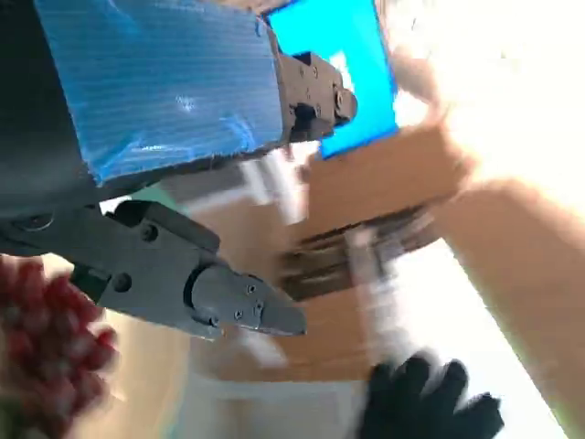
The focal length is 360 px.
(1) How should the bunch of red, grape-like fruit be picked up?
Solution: Gently, without squeezing
(2) The grapes seen at (46, 367) from the spot at pixel (129, 374), distance? Reply in plain English.
Solution: The estimated distance from the spot at pixel (129, 374) to the grapes seen at (46, 367) is 0.108 metres.
(3) The grapes seen at (46, 367) vs the spot at pixel (178, 347): is the first one nearer the camera?
Solution: yes
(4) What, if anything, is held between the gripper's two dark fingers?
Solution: Nothing
(5) i need the depth for the spot at pixel (129, 374)
Reply in plain English.
Solution: The range from the camera to the spot at pixel (129, 374) is 0.348 metres.
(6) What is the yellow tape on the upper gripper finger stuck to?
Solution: The tape is blue, not yellow, and it is stuck to the dark body of the finger.
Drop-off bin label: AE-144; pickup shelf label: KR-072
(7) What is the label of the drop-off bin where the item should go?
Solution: The drop-off bin is labelled AE-144.
(8) What is the distance between the camera and the spot at pixel (98, 351)? Reply in plain English.
Solution: The range from the camera to the spot at pixel (98, 351) is 0.273 metres.
